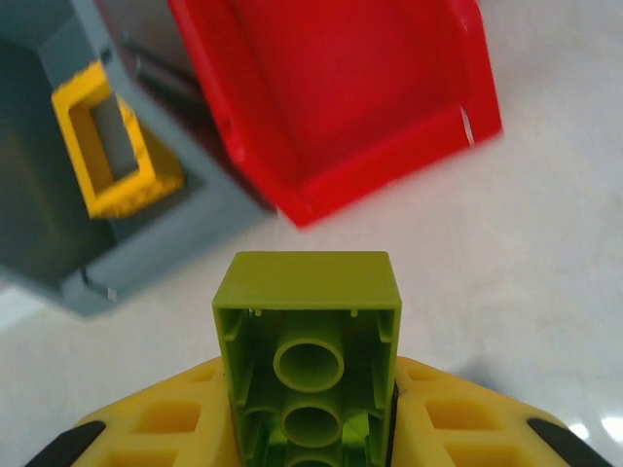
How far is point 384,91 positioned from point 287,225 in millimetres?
104

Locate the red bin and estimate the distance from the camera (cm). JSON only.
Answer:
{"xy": [341, 97], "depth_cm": 24.1}

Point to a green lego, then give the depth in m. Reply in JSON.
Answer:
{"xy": [307, 331], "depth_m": 0.069}

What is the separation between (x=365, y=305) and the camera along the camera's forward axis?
0.207ft

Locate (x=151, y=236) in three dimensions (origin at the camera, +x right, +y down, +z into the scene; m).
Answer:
(-0.091, 0.001, 0.223)

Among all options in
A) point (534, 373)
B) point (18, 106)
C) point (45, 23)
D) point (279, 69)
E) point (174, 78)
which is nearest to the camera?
point (174, 78)

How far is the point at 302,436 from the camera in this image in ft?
0.249

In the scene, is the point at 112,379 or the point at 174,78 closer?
the point at 174,78

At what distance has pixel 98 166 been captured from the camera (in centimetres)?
28.2

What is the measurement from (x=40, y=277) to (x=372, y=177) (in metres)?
0.209

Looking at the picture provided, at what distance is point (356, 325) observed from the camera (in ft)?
0.245

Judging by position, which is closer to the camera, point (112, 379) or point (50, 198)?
point (50, 198)

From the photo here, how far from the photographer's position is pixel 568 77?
0.205 metres

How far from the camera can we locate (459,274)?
8.85 inches

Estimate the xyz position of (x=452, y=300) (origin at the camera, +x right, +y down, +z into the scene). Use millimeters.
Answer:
(86, 39, 227)

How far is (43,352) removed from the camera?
0.336 m

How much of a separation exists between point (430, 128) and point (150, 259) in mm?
175

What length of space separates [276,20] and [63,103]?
16.4 cm

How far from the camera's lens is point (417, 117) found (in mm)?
227
